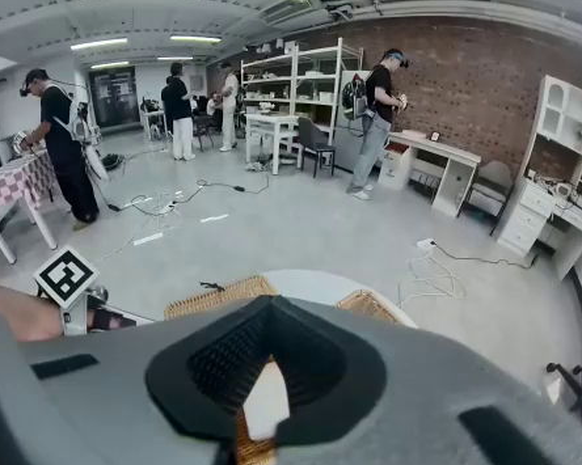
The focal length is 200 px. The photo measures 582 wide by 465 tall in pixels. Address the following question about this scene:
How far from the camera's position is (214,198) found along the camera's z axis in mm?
2025

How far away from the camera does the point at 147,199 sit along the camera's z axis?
1.871 metres

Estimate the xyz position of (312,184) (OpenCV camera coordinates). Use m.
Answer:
(0.286, -0.621, 2.504)

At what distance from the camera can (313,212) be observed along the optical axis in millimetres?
1952

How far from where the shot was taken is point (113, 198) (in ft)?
5.966

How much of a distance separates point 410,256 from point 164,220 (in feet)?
7.093

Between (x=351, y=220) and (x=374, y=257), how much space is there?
490 millimetres

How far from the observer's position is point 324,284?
0.457 m

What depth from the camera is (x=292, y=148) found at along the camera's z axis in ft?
12.726

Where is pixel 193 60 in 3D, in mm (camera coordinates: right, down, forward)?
(-3088, -5446, 4448)

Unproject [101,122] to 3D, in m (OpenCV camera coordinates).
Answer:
(-6.112, -3.348, 4.104)

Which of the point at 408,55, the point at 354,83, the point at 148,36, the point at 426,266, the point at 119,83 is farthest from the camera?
the point at 119,83

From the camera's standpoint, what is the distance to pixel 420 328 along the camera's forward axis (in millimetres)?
1036

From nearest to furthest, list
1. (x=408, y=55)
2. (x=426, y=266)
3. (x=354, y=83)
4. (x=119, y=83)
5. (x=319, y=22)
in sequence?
(x=426, y=266)
(x=354, y=83)
(x=408, y=55)
(x=319, y=22)
(x=119, y=83)

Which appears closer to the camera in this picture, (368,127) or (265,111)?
(368,127)

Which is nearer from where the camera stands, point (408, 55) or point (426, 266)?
point (426, 266)

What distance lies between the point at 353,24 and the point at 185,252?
410.7 cm

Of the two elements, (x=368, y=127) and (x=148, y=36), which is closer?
(x=368, y=127)

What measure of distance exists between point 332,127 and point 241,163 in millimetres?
1568

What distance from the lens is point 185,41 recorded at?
358.7 centimetres

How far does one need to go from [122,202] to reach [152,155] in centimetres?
204.3

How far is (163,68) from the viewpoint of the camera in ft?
13.980

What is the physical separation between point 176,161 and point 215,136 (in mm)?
2204
